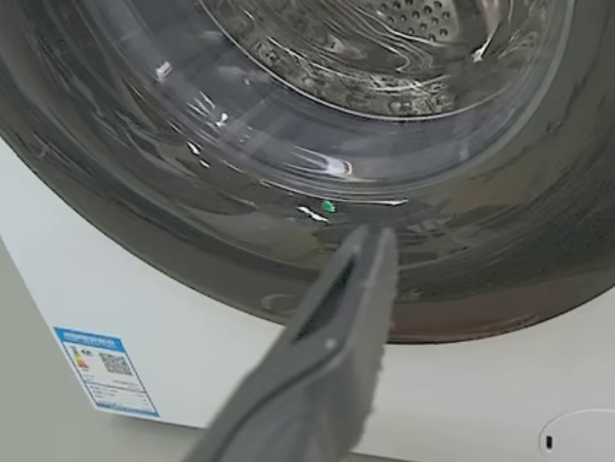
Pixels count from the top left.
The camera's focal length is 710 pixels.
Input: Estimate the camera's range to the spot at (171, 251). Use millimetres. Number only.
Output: 548
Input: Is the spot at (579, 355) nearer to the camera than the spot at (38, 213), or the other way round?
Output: spot at (579, 355)
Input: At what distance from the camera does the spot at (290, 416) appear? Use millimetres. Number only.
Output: 89
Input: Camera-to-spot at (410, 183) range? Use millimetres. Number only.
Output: 457
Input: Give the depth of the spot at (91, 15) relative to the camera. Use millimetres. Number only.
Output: 499
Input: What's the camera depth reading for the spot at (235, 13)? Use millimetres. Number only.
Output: 514
